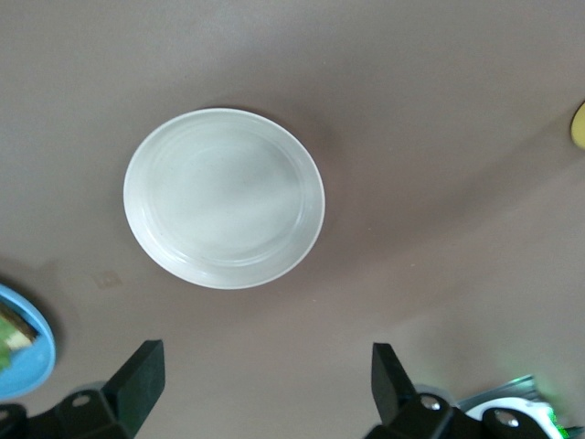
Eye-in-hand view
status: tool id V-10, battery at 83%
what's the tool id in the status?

the tool id is V-10.

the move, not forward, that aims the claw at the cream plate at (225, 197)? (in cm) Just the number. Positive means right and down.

-6.0, -6.0

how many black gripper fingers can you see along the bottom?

two of them

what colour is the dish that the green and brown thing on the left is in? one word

blue

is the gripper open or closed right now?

the gripper is open.

